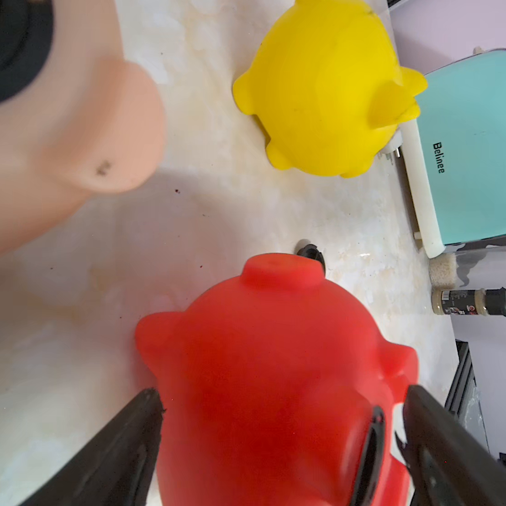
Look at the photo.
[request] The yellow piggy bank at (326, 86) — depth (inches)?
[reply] About 7.5 in
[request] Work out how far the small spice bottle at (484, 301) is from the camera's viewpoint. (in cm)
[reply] About 47.8 cm
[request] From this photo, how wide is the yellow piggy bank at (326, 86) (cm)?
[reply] About 10.5 cm
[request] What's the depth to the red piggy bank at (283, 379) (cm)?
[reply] About 9.6 cm
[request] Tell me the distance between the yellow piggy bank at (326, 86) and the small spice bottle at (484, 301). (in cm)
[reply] About 45.0 cm
